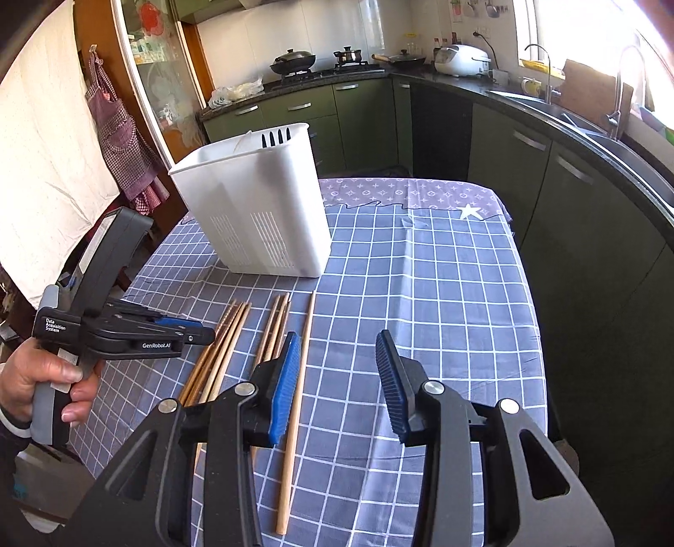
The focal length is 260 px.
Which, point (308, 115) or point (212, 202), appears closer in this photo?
point (212, 202)

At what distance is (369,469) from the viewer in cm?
15.6

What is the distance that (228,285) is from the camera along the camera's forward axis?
0.312 m

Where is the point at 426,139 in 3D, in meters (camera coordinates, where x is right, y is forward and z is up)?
(0.503, 1.210, 0.752)

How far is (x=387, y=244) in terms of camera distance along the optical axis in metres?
0.309

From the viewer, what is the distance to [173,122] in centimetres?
103.3

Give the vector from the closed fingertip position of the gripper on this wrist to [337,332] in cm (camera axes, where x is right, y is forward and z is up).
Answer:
(0.2, 11.3, -1.5)

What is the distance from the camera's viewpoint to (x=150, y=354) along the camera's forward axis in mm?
148

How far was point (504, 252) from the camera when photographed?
0.269 meters

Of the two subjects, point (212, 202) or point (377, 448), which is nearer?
point (377, 448)

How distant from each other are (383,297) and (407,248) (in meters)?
0.076

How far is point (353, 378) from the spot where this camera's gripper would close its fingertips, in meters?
0.096

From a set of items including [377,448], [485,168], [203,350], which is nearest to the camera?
[377,448]

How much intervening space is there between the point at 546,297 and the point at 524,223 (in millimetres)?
248

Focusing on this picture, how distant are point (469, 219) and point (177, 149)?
1415 mm

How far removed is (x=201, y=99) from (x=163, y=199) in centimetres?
87.0

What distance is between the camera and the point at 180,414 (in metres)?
0.062

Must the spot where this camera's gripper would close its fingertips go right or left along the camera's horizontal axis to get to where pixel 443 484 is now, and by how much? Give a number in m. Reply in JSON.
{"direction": "right", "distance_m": 0.023}

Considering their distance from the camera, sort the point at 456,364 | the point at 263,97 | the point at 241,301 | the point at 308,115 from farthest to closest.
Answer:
the point at 308,115 → the point at 263,97 → the point at 241,301 → the point at 456,364

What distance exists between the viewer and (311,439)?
0.179m

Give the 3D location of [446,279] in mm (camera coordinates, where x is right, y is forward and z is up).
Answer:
(120, 261, -2)

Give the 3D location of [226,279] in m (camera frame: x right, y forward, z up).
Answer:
(-0.141, 0.320, -0.002)

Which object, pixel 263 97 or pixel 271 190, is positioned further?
pixel 263 97

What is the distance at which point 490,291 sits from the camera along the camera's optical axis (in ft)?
0.784

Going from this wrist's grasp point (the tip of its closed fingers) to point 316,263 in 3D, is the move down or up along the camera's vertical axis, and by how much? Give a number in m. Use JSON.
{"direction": "up", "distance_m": 0.052}

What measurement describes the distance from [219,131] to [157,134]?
63.1cm

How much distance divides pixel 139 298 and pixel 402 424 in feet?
1.402
